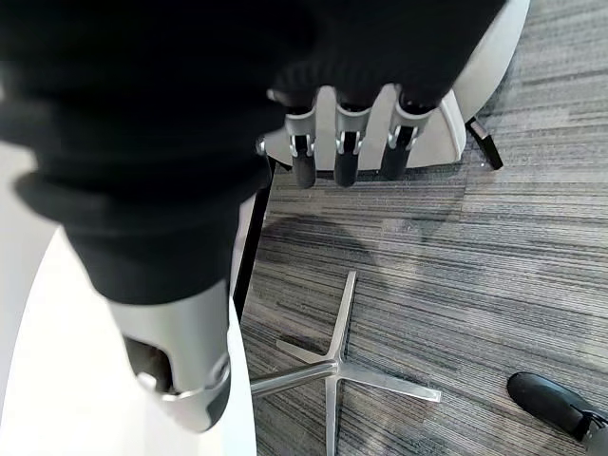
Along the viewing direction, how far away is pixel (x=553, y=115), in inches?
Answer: Pixel (x=553, y=115) sits about 21.6in away.
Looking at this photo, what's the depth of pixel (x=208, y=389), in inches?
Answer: It's roughly 3.3in from the lens.
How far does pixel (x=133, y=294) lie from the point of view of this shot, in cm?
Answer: Roughly 6.0cm from the viewpoint.
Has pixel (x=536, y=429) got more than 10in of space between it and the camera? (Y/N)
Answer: Y
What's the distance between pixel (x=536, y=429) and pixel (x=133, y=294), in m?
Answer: Roughly 0.693m.
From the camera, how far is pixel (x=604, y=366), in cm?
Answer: About 45.8cm.
